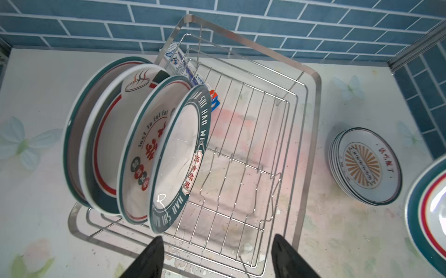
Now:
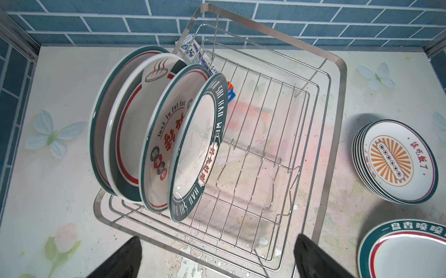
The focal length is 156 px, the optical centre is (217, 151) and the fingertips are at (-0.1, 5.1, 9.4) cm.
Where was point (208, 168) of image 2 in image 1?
[193, 175]
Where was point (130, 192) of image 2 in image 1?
[107, 204]
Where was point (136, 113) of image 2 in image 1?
[116, 122]
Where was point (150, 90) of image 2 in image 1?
[131, 100]
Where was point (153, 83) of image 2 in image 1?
[133, 93]
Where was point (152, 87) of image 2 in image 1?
[133, 97]
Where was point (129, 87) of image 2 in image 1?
[108, 97]
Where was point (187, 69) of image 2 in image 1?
[169, 80]
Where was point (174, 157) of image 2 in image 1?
[155, 167]
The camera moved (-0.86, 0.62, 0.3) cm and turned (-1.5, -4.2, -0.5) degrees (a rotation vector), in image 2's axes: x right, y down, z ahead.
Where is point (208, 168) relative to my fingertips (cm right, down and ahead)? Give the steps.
Match in image 1: (193, 175)
Lens distortion: small
Without the rotation = (193, 175) rotated by (1.5, 4.2, 0.5) degrees = (204, 170)
Parallax in x = 204 - 208 = -4 px, too small to triangulate
Estimated depth ≈ 30.5 cm
Right of the camera ≈ -1.6 cm
Down from the camera ≈ 3.0 cm
Offset = (right, down, depth) - fingertips = (-1.6, 3.0, 30.5) - (-0.1, 5.1, 9.4) = (-1.5, -2.1, 21.1) cm
Would closing now pinch that exact spot? no
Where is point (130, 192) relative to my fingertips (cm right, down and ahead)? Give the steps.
Match in image 1: (107, 204)
Lens distortion: small
Without the rotation = (107, 204) rotated by (1.5, 4.2, 0.5) degrees = (124, 196)
Parallax in x = 124 - 130 = -6 px, too small to triangulate
Estimated depth ≈ 17.5 cm
Right of the camera ≈ -9.7 cm
Down from the camera ≈ 4.2 cm
Offset = (right, down, depth) - fingertips = (-9.7, 4.2, 17.5) - (-0.1, 5.1, 9.4) = (-9.6, -0.9, 8.1) cm
Would closing now pinch that exact spot? no
